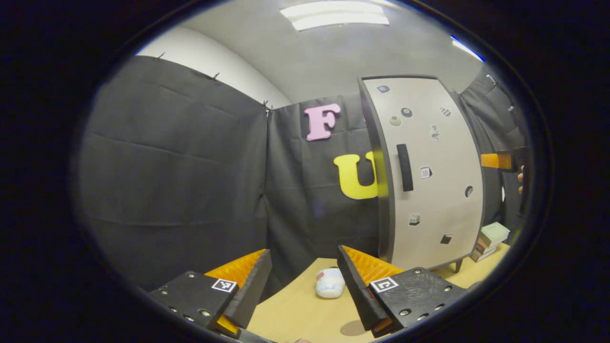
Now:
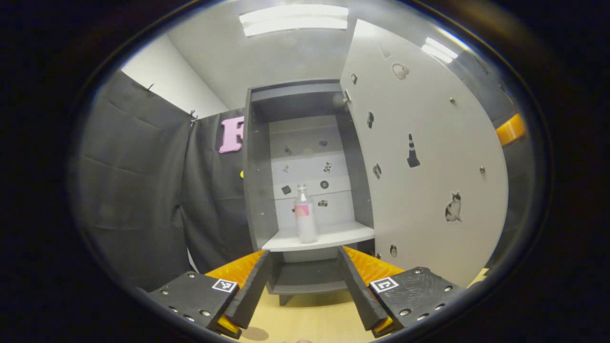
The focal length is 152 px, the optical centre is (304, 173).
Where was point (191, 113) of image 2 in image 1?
[264, 103]
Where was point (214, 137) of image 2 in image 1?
[298, 125]
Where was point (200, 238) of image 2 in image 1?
[283, 228]
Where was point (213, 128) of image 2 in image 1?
[295, 117]
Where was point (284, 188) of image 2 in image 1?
hidden
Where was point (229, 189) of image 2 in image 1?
[322, 177]
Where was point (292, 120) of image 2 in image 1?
hidden
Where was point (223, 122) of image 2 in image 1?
[306, 111]
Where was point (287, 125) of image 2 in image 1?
hidden
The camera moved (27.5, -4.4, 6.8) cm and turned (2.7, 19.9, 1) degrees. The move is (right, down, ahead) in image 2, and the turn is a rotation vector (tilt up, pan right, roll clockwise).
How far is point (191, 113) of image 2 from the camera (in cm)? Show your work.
In image 1: (264, 103)
Lens distortion: too large to triangulate
Depth by eye ≈ 111.3 cm
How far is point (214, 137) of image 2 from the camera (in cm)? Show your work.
In image 1: (298, 125)
Lens distortion: too large to triangulate
Depth by eye ≈ 105.3 cm
